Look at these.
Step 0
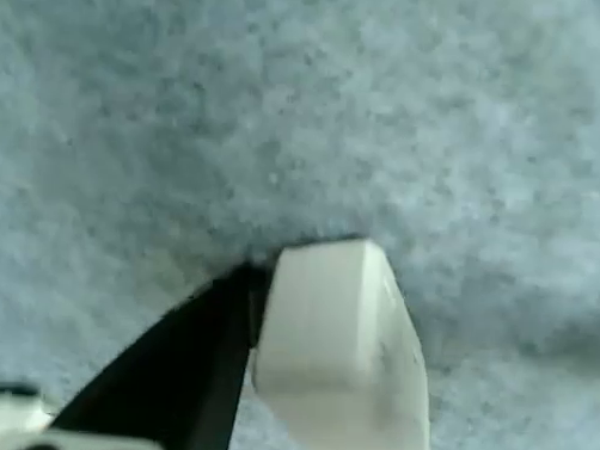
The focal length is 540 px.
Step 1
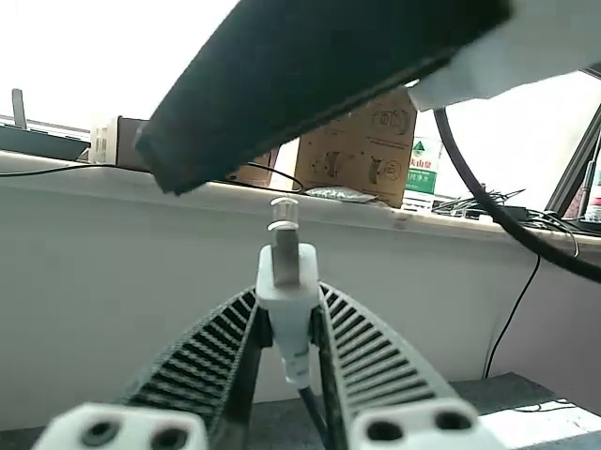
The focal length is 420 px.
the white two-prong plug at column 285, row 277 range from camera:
4.7 inches
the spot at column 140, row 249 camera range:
17.5 inches
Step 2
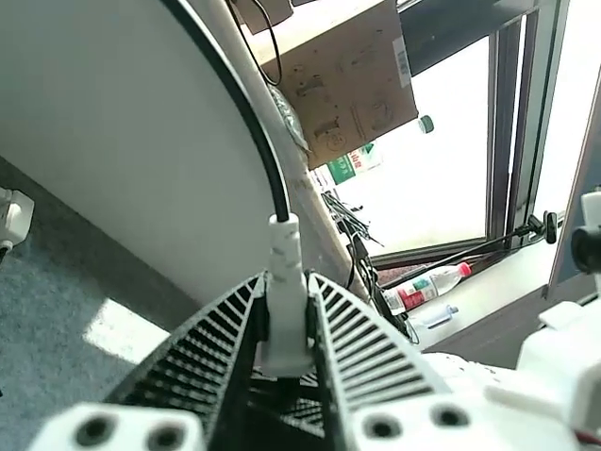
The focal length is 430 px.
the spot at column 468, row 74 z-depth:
62.1 inches
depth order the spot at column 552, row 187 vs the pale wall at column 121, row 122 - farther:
the spot at column 552, row 187
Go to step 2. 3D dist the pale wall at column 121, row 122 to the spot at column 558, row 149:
75.6 inches
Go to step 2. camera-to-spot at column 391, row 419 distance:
2.9 inches
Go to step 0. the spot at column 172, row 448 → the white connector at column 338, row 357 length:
1.1 inches
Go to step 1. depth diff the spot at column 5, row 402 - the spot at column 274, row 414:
-4.0 inches
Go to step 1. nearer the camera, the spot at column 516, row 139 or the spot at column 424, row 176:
the spot at column 424, row 176
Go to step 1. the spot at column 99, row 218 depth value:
16.6 inches
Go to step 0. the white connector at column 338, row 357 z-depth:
3.4 inches
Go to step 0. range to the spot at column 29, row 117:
3.5 inches
